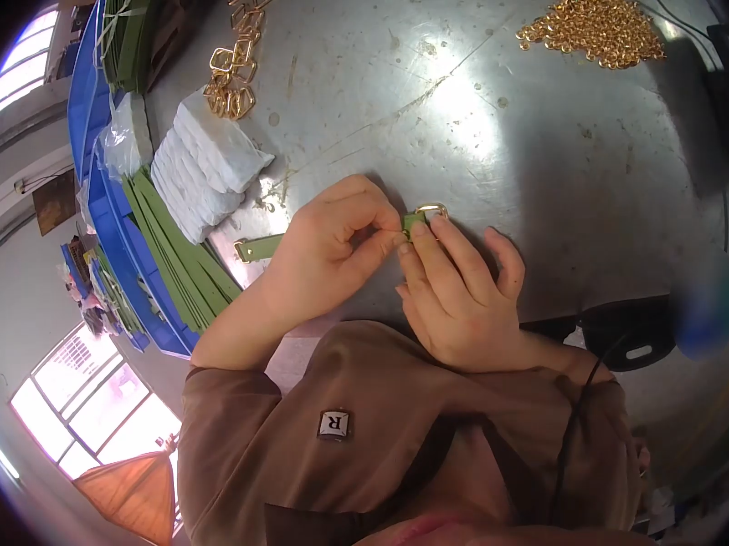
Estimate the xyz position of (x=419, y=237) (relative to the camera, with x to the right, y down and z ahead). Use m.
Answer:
(0.044, -0.029, 0.222)

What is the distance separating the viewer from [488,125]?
17.3cm

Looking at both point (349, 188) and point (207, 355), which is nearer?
point (349, 188)

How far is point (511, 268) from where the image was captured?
195 millimetres

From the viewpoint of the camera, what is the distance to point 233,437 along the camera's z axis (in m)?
0.19

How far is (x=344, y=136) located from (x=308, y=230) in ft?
0.33

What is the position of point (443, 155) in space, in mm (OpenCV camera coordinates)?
(61, -92, 200)

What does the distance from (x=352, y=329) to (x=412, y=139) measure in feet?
0.66

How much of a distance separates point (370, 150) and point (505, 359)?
0.720 feet

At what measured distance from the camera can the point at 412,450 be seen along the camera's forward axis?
16.4 cm

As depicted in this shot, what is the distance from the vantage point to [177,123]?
253 millimetres

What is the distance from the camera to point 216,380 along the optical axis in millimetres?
262

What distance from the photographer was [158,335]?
68.3 cm

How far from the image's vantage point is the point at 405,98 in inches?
7.37

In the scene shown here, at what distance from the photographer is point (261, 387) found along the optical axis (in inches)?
10.42

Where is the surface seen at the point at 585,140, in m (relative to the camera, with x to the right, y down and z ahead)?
(0.163, -0.100, 0.142)

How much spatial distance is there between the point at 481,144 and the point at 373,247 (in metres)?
0.12

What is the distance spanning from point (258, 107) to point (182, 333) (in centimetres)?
46.6

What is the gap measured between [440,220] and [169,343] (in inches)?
34.05
